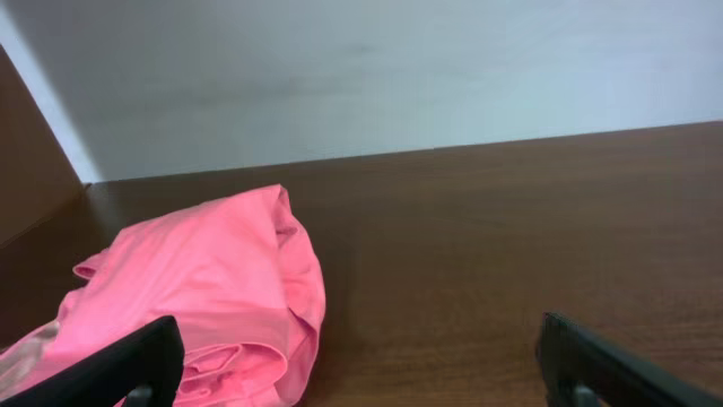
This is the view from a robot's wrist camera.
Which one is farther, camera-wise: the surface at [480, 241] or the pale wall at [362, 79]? the pale wall at [362, 79]
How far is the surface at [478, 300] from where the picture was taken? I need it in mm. 322 millimeters
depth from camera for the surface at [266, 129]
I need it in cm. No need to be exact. 60 centimeters
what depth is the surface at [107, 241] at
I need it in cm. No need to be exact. 48 centimeters
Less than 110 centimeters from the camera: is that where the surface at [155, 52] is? yep
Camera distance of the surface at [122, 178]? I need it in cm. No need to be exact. 65 centimeters
